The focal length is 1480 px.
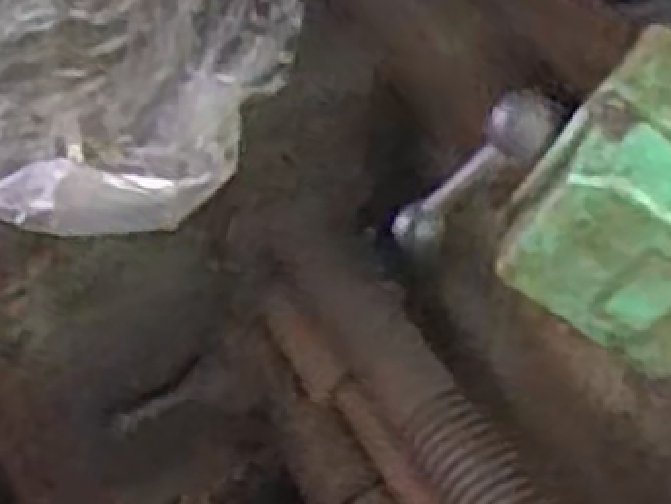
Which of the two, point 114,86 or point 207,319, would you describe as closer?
point 114,86

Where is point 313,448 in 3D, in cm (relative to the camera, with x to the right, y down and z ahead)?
(-1.3, 11.1, 85.1)

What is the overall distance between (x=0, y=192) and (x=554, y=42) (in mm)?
265

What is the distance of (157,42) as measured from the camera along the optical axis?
0.764m

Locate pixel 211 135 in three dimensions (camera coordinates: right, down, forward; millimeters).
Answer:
(-60, -56, 713)

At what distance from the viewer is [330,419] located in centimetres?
82.5

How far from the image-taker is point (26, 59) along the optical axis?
755 mm

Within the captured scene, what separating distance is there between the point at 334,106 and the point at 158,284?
13.7 centimetres

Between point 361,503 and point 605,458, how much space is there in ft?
0.460

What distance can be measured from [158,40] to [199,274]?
0.132 metres

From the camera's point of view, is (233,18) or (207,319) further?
(207,319)

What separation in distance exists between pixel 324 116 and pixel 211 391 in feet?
0.685

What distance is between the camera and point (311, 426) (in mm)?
844

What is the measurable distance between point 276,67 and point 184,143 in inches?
3.10

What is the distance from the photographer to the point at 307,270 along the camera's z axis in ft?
2.576

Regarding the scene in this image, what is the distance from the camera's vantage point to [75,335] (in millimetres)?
819

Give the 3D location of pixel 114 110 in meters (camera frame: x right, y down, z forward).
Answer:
(-0.112, -0.071, 0.735)

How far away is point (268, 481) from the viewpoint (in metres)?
1.071

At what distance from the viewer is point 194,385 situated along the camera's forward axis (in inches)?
35.09

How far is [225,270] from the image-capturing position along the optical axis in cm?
82.0
